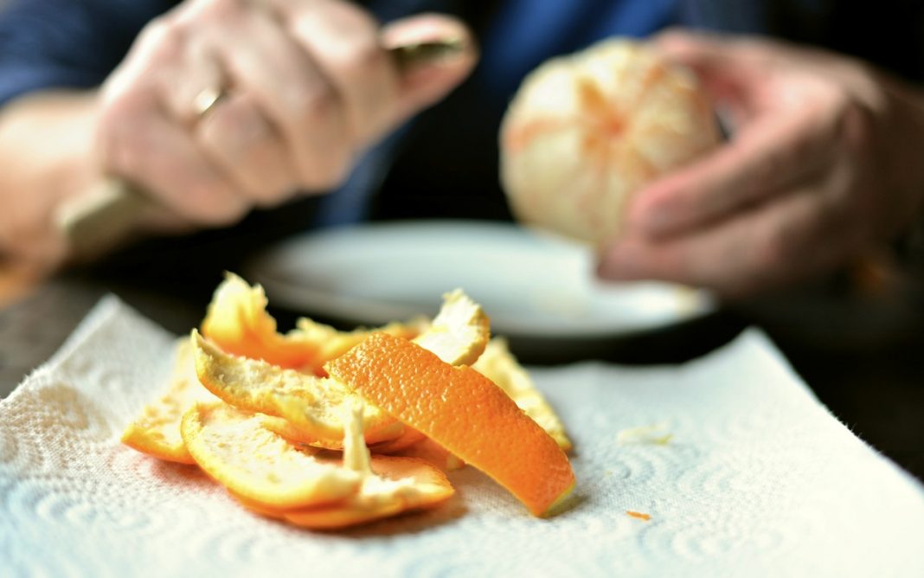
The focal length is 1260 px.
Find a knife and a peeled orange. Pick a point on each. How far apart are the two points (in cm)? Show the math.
Knife: at (130, 199), depth ≈ 42.6 cm
Peeled orange: at (598, 136), depth ≈ 40.9 cm
Offset across the image ≈ 15.8 cm
Depth offset = 42.6 - 40.9 = 1.7 cm
Total distance = sqrt(offset across the image^2 + depth offset^2) = sqrt(15.8^2 + 1.7^2) = 15.9 cm
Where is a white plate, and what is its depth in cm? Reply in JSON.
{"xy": [472, 266], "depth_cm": 50.9}
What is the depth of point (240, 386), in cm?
26.8
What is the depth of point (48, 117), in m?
0.522
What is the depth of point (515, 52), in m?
0.664
